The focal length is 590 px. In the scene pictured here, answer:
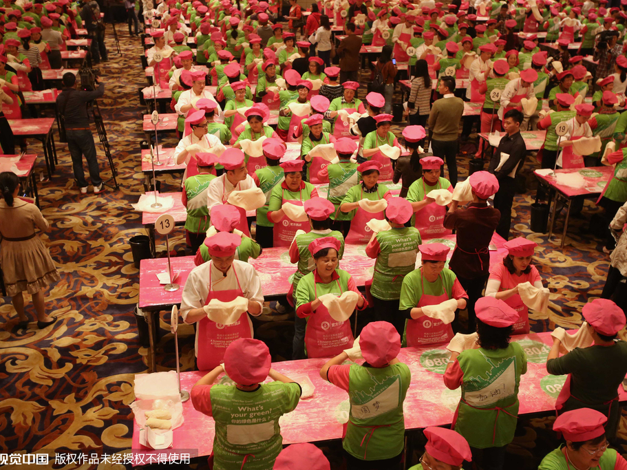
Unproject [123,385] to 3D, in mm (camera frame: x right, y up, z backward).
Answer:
(-1688, -1340, -5298)

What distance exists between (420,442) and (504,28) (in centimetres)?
1386

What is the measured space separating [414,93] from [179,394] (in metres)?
7.20

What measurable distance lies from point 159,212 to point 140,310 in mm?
1244

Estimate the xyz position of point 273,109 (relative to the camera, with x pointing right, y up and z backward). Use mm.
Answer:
(-655, 2058, -9731)

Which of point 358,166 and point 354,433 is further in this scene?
point 358,166

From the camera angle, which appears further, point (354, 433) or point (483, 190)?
point (483, 190)

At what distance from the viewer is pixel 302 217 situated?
5493mm

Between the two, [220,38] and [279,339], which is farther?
[220,38]

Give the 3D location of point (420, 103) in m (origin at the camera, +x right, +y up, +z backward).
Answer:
(1.78, 2.19, -9.79)

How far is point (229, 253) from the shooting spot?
4.03m

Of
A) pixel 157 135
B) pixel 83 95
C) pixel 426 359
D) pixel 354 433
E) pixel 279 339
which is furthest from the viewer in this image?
pixel 157 135

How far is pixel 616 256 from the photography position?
6075mm

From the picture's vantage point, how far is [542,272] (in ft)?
23.4

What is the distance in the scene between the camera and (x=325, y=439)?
3632 mm

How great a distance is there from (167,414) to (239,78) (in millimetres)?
6724

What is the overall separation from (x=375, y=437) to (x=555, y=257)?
16.3ft

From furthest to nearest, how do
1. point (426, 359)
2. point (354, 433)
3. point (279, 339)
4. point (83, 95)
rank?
point (83, 95)
point (279, 339)
point (426, 359)
point (354, 433)

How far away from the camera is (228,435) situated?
10.2 ft

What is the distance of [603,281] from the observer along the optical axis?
6.94 m

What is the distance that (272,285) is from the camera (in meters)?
5.20

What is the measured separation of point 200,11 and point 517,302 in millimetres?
14016

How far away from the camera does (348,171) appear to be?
6301 mm
